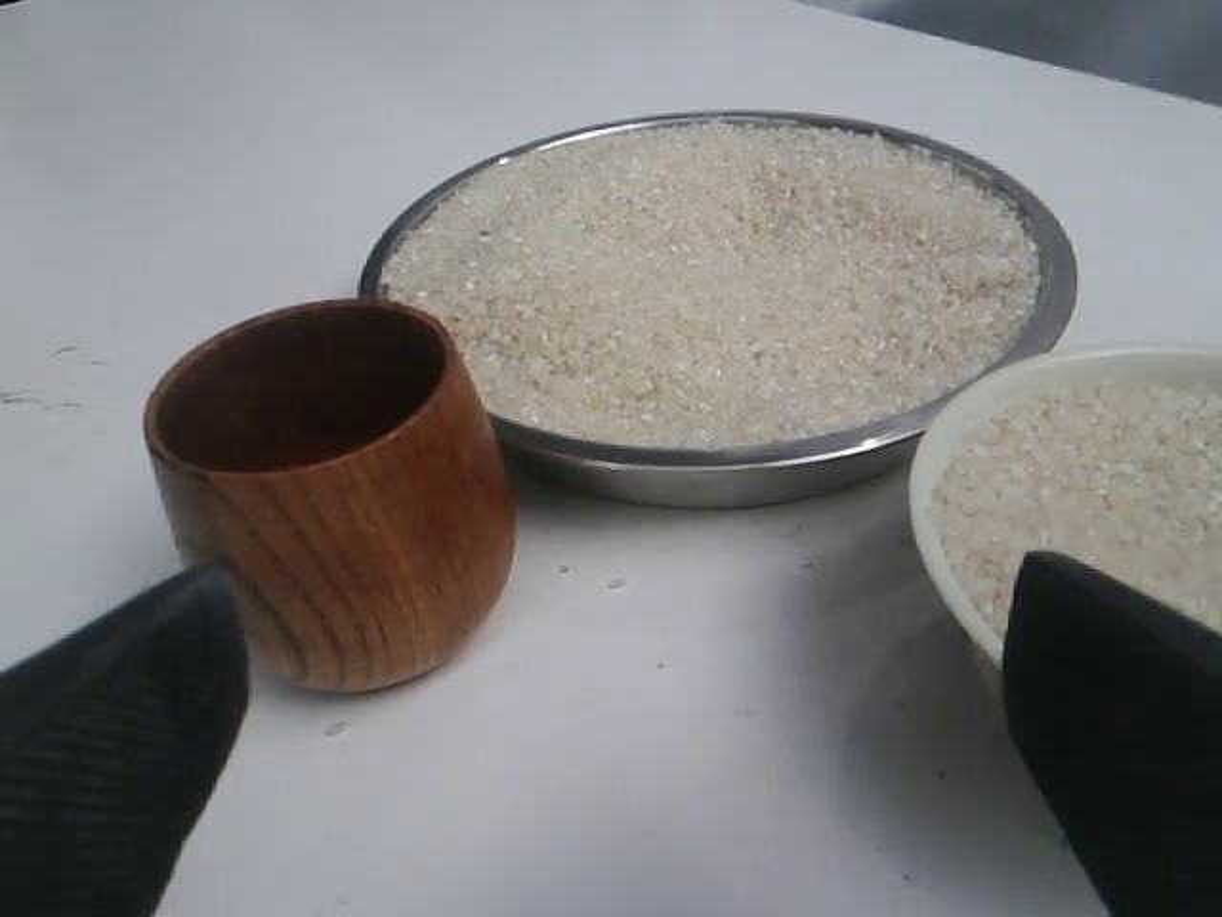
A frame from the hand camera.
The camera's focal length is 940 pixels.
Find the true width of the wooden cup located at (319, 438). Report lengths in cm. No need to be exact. 7 cm
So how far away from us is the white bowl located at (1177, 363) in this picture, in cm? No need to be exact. 23 cm
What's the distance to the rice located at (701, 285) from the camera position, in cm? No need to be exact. 31 cm
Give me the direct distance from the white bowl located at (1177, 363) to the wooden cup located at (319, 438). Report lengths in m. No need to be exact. 0.21 m
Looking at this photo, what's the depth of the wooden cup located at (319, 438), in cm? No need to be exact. 25 cm
